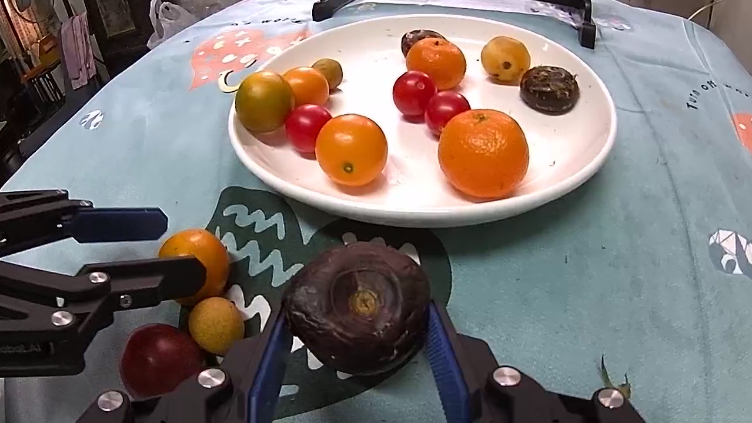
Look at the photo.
Q: Estimate depth: the small yellow fruit at column 217, row 322.
A: About 14.1 cm
Q: Depth of the red tomato at column 305, row 123 from the viewer?
A: About 20.5 cm
Q: The dark wrinkled fruit at column 357, row 304 width?
A: About 4.4 cm
Q: Is the white plate nearer the camera than the dark wrinkled fruit at column 357, row 304, or is it the reverse?
A: The dark wrinkled fruit
